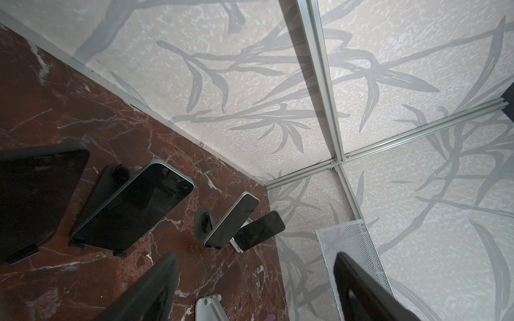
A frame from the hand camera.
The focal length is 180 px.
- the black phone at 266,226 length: 14.5 cm
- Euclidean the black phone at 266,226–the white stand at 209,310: 22.5 cm
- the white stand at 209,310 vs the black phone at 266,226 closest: The white stand
